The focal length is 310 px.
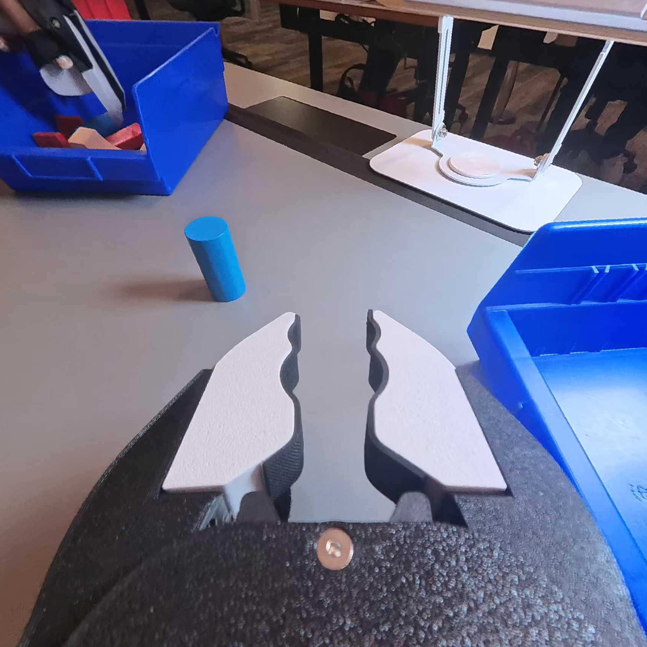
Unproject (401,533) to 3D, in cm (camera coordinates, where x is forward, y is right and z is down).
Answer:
(4.9, 1.3, 3.5)

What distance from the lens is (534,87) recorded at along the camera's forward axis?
8.864 ft

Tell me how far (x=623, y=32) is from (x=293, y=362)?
0.334 m

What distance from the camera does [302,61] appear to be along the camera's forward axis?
11.218 feet

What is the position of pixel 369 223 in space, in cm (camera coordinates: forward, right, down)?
(32.6, 5.0, -10.6)

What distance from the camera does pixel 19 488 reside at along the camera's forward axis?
17.4 centimetres

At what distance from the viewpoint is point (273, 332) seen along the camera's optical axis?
11.2 cm

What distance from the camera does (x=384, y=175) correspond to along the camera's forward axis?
38.6 cm

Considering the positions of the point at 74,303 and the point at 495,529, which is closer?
the point at 495,529

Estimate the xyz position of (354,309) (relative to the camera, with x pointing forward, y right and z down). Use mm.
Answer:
(251, 27, -11)

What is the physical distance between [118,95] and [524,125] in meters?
2.765

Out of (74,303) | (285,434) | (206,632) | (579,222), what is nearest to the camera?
(206,632)

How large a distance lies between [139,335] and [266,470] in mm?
217

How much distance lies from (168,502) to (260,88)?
72.2 centimetres

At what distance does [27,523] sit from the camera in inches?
6.41

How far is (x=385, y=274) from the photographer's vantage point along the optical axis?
27.6 cm

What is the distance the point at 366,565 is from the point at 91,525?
0.166 feet

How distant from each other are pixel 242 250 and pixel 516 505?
291 millimetres

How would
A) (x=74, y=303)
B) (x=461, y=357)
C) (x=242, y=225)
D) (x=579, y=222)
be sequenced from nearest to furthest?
(x=579, y=222) < (x=461, y=357) < (x=74, y=303) < (x=242, y=225)

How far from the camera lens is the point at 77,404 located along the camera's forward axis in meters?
0.205

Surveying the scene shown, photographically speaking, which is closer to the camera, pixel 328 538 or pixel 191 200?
pixel 328 538

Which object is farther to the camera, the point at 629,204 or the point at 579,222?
the point at 629,204

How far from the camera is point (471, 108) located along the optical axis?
2455 mm
